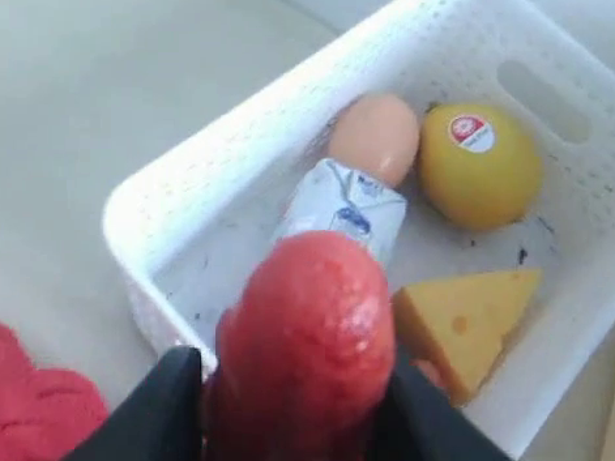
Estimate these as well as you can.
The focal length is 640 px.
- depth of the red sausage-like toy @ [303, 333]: 8.4 cm
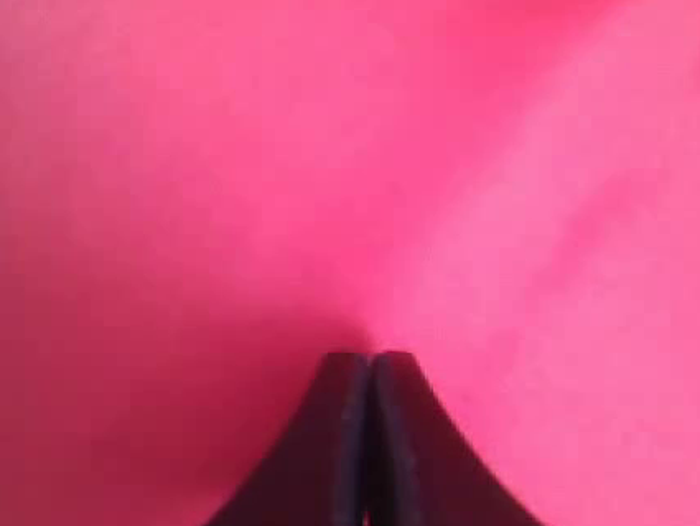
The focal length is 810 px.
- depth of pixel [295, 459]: 8.9 cm
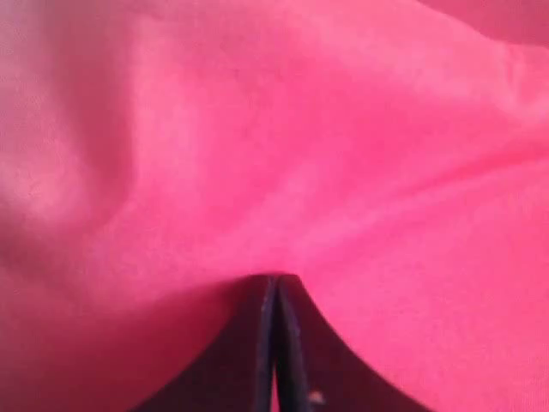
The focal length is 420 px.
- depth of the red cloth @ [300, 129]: 12.0 cm
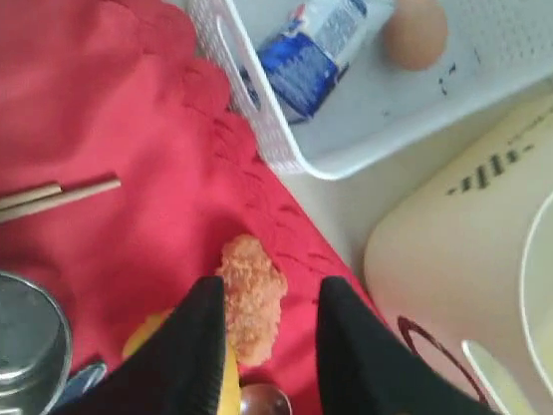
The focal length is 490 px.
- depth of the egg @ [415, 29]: 32.3 cm
